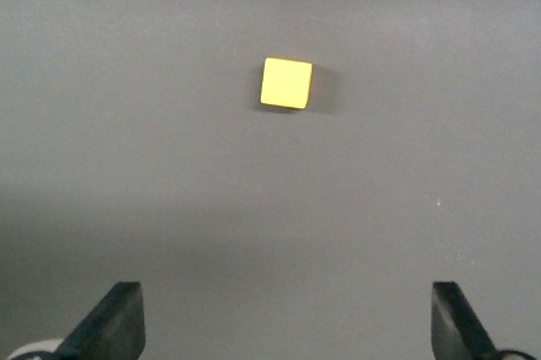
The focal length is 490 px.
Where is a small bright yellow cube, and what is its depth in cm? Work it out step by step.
Pixel: (285, 82)
Opposite edges: (262, 80), (310, 86)
Apparent span = sqrt((310 - 262)^2 + (86 - 80)^2) = 48 px
True span ≈ 5.3 cm
Distance = focal length * true span / apparent span = 490 * 5.3 / 48 = 54.1 cm
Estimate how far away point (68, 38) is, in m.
0.595
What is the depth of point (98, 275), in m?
0.625
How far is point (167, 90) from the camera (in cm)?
59.7
